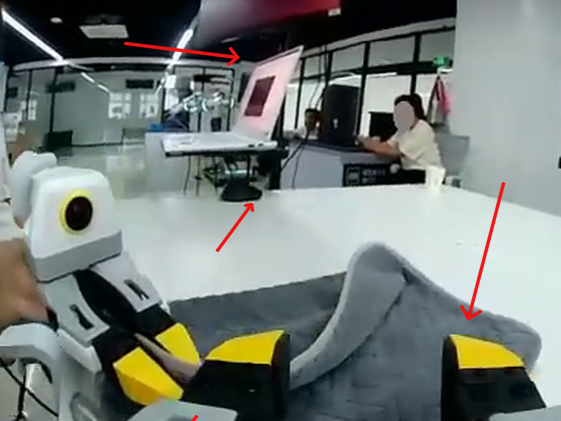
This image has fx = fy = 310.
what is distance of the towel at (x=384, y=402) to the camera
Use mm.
Around 165mm
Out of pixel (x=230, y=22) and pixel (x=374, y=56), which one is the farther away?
Pixel (x=374, y=56)
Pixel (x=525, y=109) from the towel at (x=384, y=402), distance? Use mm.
Around 2782mm
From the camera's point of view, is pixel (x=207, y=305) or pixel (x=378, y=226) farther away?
Pixel (x=378, y=226)
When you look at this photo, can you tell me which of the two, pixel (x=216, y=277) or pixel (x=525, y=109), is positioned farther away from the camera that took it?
Pixel (x=525, y=109)
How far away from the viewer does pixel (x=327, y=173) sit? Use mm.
Around 2518mm
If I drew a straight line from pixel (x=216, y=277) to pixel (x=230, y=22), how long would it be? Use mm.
Around 746mm
